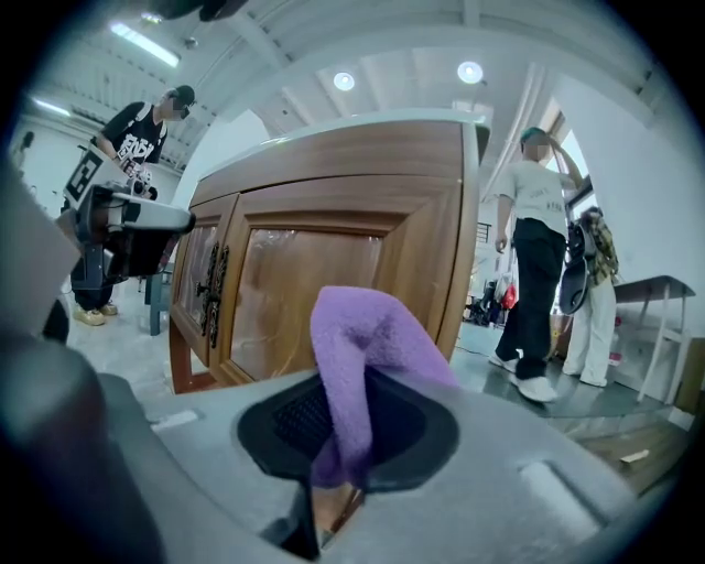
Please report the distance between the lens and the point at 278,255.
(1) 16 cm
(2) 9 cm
(1) 16 cm
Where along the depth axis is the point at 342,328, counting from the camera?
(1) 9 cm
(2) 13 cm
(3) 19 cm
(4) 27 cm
(1) 9 cm
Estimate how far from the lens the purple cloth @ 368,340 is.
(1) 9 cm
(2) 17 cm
(1) 9 cm
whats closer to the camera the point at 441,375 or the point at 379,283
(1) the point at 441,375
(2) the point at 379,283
(1) the point at 441,375
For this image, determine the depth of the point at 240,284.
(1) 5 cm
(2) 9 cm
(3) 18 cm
(3) 18 cm
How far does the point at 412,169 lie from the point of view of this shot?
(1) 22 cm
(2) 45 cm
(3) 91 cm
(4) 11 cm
(4) 11 cm
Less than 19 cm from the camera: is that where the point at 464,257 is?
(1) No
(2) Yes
(2) Yes
